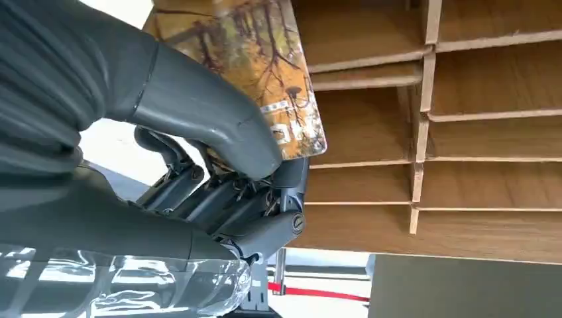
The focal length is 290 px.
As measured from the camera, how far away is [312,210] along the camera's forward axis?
0.20 m

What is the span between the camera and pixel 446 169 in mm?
156
